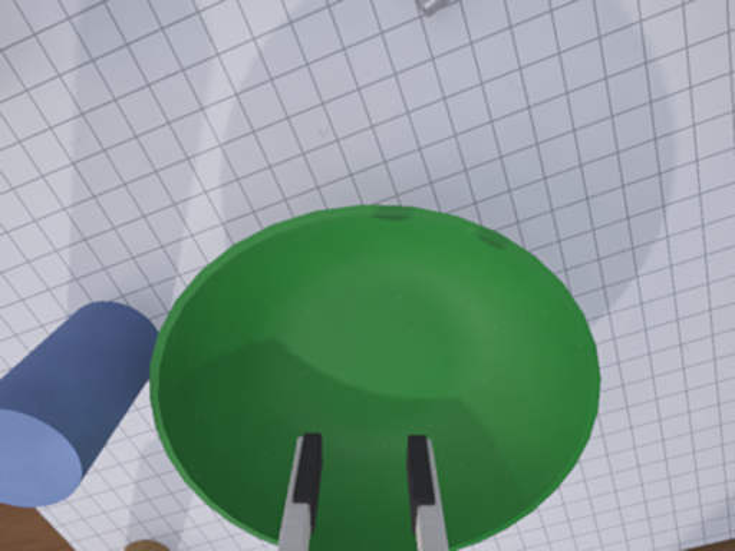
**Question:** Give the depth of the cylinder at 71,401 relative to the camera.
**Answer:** Depth: 0.147 meters.

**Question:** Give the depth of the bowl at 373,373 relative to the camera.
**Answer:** Depth: 0.203 meters.

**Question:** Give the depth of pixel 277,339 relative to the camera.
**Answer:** Depth: 0.195 meters.

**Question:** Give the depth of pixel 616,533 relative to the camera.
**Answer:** Depth: 0.251 meters.

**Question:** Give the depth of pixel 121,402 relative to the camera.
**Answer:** Depth: 0.167 meters.

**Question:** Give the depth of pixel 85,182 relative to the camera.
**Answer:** Depth: 0.172 meters.

